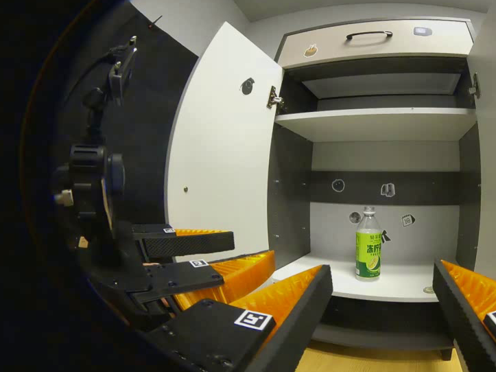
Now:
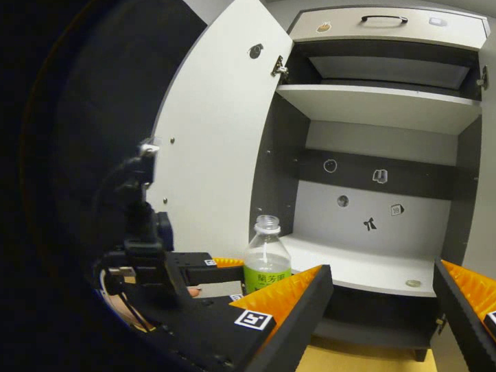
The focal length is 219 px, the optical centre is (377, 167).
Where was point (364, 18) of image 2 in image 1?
[349, 36]
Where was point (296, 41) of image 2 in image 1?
[285, 68]
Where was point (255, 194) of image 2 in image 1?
[270, 223]
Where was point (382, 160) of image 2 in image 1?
[388, 174]
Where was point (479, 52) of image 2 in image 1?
[468, 58]
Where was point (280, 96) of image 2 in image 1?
[280, 125]
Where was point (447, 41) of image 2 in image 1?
[434, 51]
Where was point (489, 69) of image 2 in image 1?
[479, 76]
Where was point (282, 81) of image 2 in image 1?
[279, 111]
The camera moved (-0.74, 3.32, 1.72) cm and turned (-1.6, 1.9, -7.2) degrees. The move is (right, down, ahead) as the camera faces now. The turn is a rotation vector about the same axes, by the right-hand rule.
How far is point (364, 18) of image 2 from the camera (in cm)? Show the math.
Same point in image 1: (349, 36)
Lens distortion: too large to triangulate
Depth by eye ≈ 43.0 cm
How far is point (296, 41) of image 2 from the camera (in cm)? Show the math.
Same point in image 1: (285, 68)
Lens distortion: too large to triangulate
Depth by eye ≈ 45.4 cm
